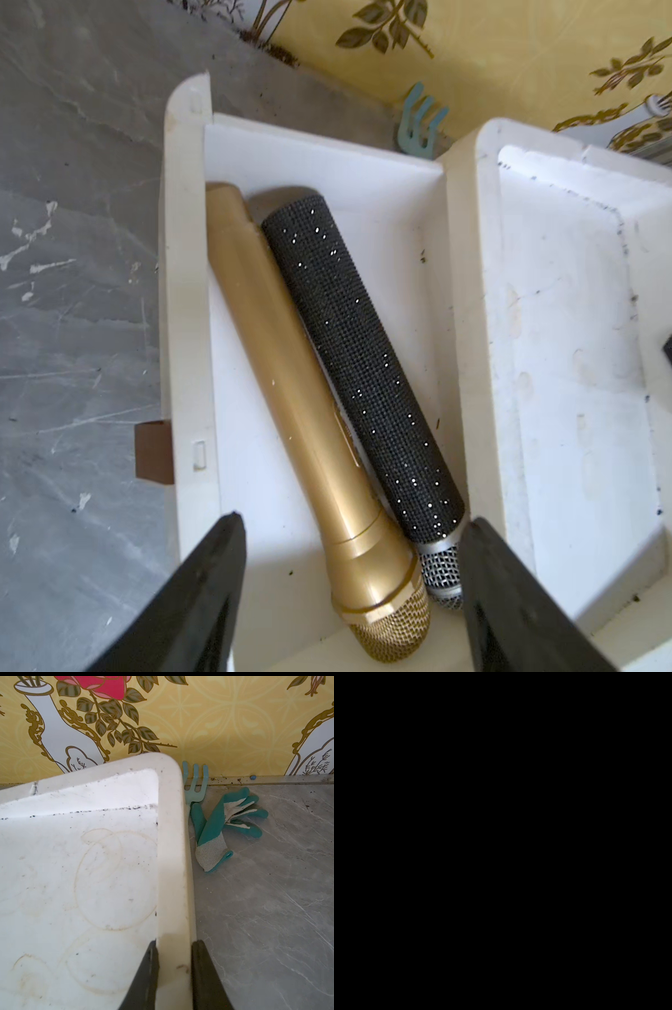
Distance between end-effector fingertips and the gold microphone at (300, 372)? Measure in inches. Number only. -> 3.7
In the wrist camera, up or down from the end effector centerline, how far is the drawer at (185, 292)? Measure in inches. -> 1.5 up
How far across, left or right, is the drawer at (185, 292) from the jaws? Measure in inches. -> 2.2 to the left
